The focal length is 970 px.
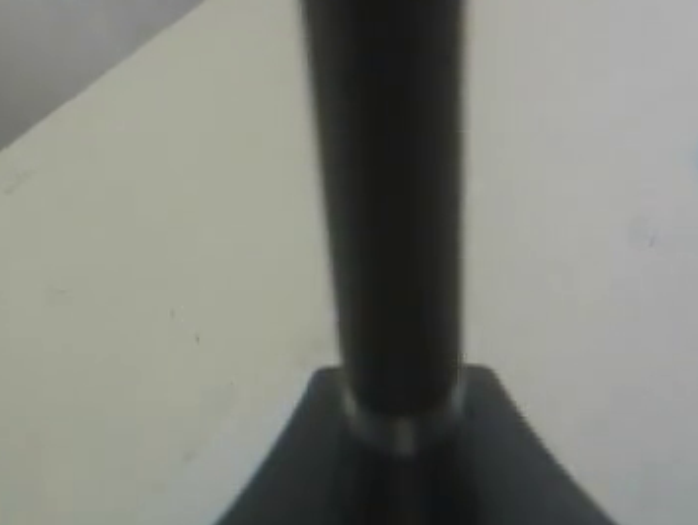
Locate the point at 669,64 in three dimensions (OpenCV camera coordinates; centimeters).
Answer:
(13.2, -8.2, 39.3)

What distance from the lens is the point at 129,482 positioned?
0.42 m

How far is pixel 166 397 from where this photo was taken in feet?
1.41

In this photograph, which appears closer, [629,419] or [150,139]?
[629,419]

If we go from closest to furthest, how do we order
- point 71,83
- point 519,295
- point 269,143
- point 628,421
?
point 628,421 < point 519,295 < point 269,143 < point 71,83

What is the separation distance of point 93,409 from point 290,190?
13.2 centimetres

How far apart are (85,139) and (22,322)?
11.5 centimetres

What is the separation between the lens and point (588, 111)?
1.313 feet

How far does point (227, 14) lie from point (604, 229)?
0.919 feet

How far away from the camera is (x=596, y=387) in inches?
13.41

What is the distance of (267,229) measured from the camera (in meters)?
0.45

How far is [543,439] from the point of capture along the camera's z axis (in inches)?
13.41

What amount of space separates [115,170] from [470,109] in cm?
20.6

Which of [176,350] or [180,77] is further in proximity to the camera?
[180,77]

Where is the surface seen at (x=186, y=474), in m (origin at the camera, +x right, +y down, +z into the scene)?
(-0.065, 0.085, 0.405)

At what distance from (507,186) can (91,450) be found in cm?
21.3

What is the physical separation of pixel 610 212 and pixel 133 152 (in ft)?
0.89

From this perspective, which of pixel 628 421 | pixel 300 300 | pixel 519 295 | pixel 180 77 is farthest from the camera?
pixel 180 77

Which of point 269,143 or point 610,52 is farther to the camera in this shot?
point 269,143

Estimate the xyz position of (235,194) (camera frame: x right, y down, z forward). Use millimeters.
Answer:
(-55, -33, 475)

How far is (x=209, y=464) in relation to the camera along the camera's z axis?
402 mm

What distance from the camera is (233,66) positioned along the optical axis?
526mm

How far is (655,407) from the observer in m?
0.33
